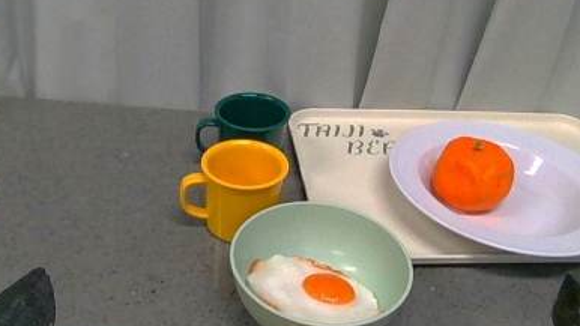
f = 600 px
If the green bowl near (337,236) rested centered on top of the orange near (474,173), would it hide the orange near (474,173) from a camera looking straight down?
yes
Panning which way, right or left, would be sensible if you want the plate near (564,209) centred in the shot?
right
